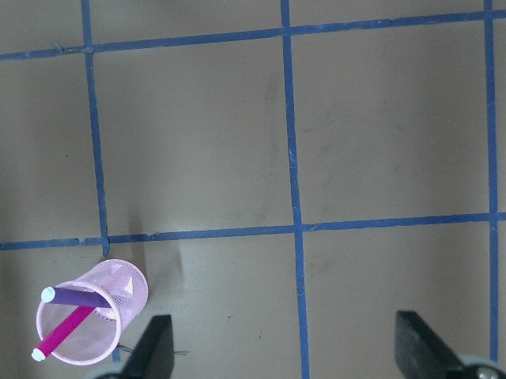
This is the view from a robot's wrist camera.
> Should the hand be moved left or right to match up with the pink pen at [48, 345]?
I'd say left.
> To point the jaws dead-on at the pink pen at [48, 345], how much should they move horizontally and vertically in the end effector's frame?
Move 21.2 centimeters left and 11.1 centimeters down.
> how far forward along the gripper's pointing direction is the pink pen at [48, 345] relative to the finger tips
17.9 centimeters.
